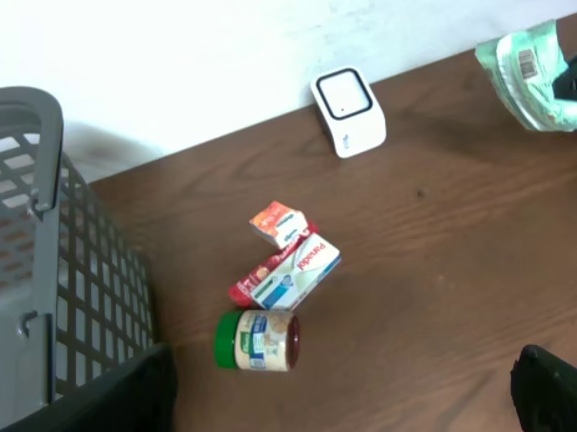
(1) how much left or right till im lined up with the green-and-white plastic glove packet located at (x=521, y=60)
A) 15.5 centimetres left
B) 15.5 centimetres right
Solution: B) 15.5 centimetres right
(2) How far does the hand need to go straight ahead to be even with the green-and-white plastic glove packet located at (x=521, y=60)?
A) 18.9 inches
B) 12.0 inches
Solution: B) 12.0 inches
